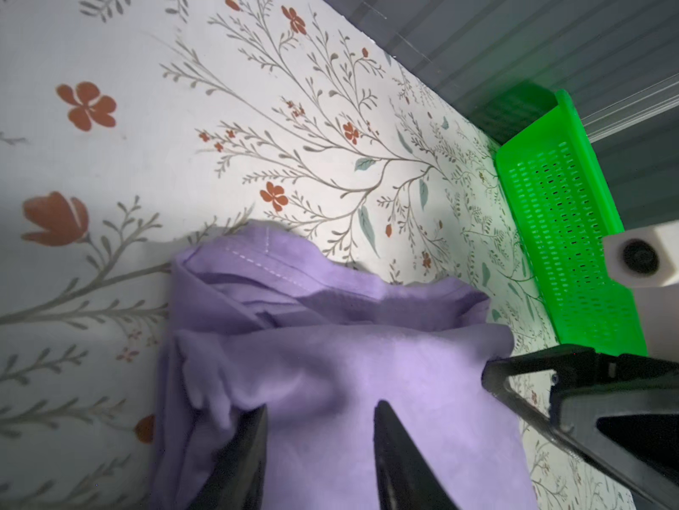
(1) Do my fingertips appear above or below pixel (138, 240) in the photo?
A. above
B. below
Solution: B
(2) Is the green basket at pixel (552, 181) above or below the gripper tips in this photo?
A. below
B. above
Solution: B
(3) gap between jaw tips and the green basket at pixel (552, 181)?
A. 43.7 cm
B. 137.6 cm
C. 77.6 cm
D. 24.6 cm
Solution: A
